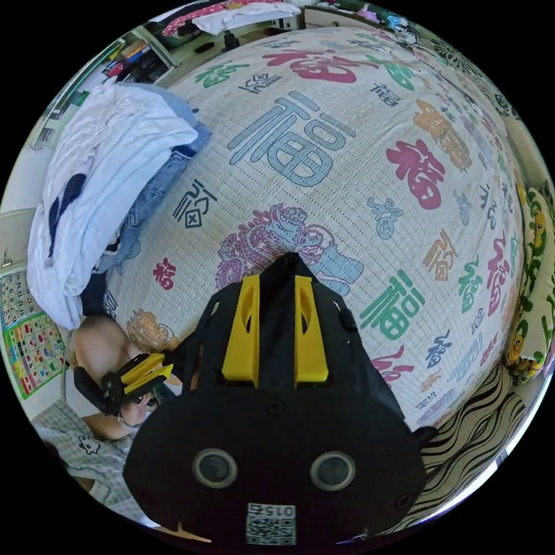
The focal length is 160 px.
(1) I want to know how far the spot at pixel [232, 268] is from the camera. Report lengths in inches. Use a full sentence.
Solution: From where the picture was taken, the spot at pixel [232, 268] is about 7.4 in away.
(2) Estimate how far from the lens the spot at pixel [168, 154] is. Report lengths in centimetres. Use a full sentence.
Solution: The depth of the spot at pixel [168, 154] is 9.6 cm.
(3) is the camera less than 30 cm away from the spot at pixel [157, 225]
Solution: yes
